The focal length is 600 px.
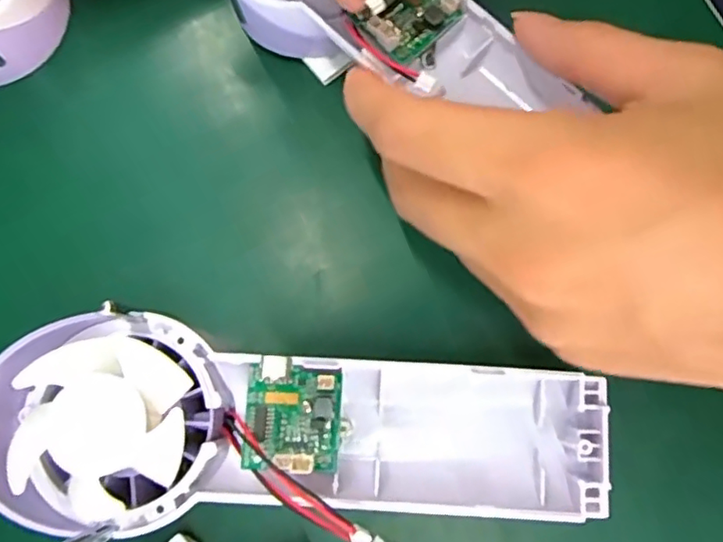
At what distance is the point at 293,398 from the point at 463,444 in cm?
5.5

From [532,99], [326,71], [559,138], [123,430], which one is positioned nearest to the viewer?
[559,138]

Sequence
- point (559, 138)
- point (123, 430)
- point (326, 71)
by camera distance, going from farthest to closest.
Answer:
point (326, 71)
point (123, 430)
point (559, 138)

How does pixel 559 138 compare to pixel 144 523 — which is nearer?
pixel 559 138

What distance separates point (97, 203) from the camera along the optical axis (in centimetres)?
25.1

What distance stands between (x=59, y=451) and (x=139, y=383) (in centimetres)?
2.6

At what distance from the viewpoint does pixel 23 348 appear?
0.172 meters

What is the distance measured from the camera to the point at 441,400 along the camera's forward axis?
0.626ft

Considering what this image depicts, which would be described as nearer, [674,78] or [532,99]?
[674,78]

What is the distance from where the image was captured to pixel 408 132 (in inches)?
5.98

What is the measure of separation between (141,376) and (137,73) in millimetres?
139

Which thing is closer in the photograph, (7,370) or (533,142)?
(533,142)

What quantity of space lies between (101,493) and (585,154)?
149 millimetres

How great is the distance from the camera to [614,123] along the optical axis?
5.23 inches

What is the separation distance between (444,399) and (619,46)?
116mm

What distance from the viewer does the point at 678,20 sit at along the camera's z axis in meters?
0.221

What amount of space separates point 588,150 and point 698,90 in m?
0.039

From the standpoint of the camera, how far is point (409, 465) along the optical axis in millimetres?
185

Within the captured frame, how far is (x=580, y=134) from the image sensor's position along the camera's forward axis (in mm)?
132

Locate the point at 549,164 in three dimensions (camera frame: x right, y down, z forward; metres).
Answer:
(0.042, -0.023, 0.130)

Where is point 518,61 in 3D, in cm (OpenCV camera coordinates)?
(5.2, -7.0, 19.6)

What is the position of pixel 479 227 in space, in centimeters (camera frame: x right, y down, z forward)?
(3.0, -1.1, 15.3)

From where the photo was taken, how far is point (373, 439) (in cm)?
19.0
